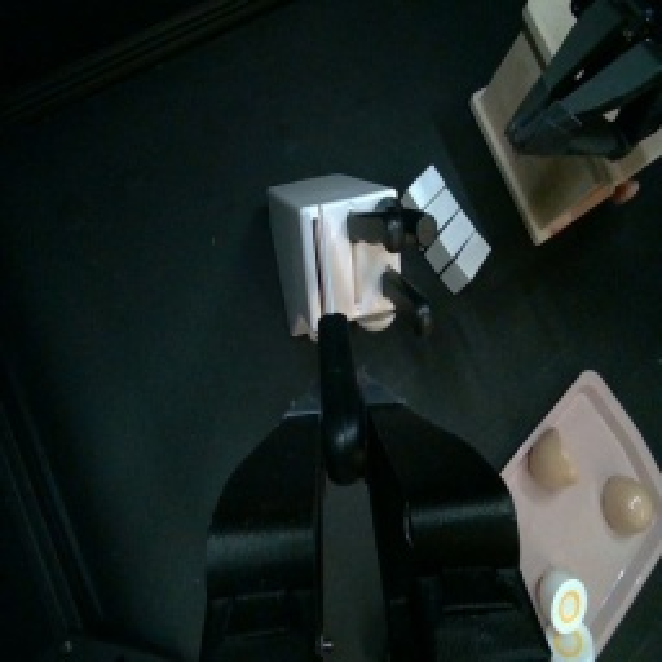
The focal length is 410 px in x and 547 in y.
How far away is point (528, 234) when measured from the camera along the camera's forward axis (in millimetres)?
441

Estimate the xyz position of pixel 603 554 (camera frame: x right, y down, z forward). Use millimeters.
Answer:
(264, 161, 389)

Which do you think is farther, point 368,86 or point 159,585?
point 368,86

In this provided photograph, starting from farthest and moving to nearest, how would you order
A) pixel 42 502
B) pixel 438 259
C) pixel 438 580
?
pixel 438 259 > pixel 42 502 > pixel 438 580

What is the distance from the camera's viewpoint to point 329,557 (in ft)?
1.18

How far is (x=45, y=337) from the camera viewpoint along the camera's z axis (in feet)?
1.17

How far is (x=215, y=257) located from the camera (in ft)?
1.28

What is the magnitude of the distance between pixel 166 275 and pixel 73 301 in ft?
0.27

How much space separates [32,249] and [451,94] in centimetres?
44.6

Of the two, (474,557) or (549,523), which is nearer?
(474,557)

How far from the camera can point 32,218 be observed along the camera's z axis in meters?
0.37

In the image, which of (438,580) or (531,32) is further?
(531,32)

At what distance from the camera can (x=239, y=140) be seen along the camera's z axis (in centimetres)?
41.5

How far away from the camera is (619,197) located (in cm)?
43.1

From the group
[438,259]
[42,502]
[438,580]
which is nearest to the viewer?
[438,580]

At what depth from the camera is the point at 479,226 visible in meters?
0.43

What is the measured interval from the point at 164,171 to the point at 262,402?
0.20 m

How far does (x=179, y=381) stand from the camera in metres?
0.37

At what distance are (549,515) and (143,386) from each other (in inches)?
15.44

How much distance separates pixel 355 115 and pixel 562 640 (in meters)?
0.43

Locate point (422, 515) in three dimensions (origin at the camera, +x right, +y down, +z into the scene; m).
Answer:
(0.016, 0.025, 0.073)

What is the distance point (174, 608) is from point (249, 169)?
31.1cm

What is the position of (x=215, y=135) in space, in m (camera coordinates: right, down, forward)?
(-0.118, -0.152, 0.412)
